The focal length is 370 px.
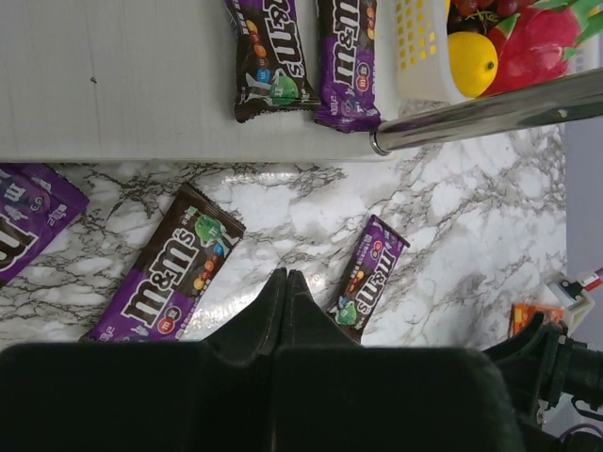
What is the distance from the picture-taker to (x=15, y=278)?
22.4 cm

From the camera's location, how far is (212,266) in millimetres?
284

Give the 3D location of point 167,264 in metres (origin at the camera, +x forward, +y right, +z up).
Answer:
(0.265, -0.098, -0.024)

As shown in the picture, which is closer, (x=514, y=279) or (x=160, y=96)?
(x=160, y=96)

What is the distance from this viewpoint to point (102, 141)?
191mm

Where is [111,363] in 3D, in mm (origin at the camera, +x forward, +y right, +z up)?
(32, -17, -12)

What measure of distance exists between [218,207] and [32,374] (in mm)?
269

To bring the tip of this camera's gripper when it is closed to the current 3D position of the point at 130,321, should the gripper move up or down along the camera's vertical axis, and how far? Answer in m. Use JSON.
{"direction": "down", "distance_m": 0.043}

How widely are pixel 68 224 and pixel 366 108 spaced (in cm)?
22.5

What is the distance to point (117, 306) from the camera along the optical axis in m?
0.247

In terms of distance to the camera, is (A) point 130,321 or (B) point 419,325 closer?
(A) point 130,321

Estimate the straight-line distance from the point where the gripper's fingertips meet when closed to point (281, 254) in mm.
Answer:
186

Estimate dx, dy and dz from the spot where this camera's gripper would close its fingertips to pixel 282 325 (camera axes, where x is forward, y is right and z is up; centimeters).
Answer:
(-6.1, 0.1, -0.4)

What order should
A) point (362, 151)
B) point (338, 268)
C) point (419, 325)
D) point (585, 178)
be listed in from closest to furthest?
point (362, 151), point (338, 268), point (419, 325), point (585, 178)

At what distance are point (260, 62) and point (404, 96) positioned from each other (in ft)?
0.645

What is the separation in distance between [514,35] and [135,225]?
0.413 m

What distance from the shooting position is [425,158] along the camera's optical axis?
0.446 meters

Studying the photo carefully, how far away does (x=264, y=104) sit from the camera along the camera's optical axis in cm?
23.1

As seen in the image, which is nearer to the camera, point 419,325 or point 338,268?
point 338,268

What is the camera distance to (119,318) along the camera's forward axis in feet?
0.810

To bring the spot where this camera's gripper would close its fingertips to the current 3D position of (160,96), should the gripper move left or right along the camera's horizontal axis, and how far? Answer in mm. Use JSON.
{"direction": "left", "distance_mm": 74}

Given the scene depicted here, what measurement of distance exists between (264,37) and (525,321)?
0.592 meters

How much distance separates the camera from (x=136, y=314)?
0.829 feet

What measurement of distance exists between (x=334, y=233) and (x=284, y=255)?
0.063 meters

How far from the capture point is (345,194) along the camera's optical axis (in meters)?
0.375

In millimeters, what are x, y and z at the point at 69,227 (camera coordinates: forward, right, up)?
(239, -154, 2)

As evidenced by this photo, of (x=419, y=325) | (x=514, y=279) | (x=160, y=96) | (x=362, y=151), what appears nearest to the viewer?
(x=160, y=96)
